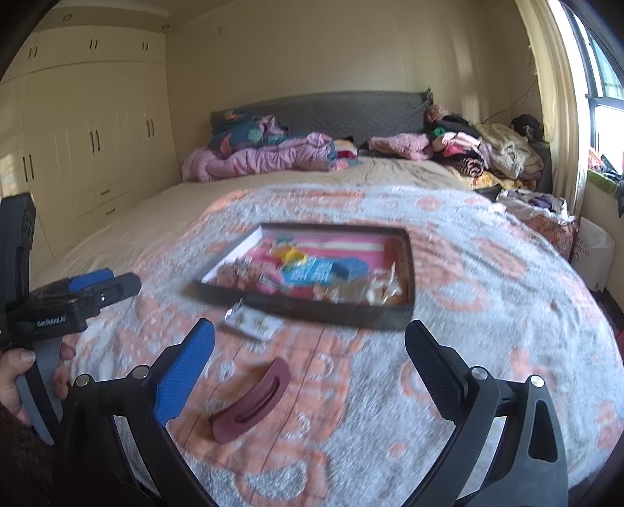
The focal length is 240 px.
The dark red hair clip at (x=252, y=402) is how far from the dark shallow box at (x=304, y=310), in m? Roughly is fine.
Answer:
0.12
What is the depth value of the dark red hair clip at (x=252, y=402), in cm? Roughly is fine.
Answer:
18
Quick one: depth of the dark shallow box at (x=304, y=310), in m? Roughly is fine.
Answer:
0.27
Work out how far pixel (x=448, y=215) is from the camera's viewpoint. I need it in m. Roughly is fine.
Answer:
0.57
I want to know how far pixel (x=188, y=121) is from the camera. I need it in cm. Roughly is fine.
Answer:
227
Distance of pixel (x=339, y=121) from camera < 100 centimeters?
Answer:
Nope
